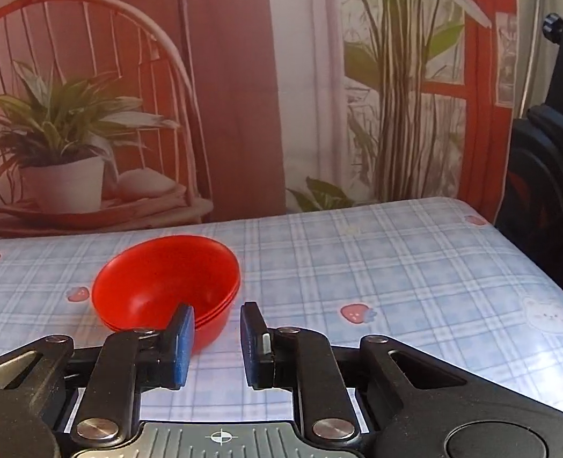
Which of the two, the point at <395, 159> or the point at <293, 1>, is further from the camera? point at <395, 159>
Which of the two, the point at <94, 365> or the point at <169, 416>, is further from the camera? point at <169, 416>
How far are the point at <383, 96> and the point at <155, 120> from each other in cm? 31.8
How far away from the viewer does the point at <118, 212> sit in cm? 57.5
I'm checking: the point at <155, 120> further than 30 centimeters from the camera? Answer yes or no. Yes.
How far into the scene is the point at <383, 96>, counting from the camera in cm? 53.2
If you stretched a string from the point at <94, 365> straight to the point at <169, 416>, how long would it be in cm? 21.0
